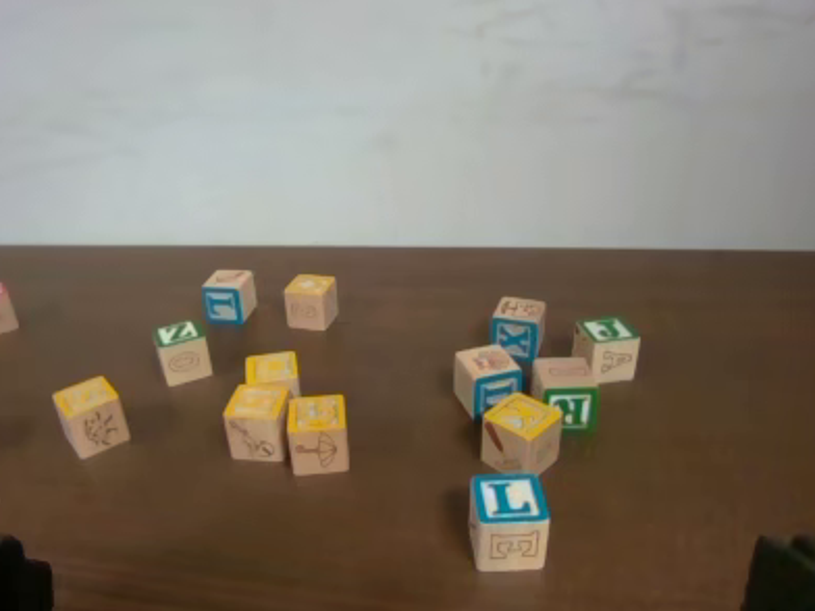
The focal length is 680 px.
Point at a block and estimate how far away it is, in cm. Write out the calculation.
Pixel: (508, 506)
Edges: (510, 474), (510, 570)
Span in the image = 570 - 474 = 96 px
Actual span ≈ 4.2 cm
Depth = focal length * actual span / span in the image = 680 * 4.2 / 96 = 29.8 cm
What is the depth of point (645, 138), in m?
0.552
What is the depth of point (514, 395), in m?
0.362
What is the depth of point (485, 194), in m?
0.594
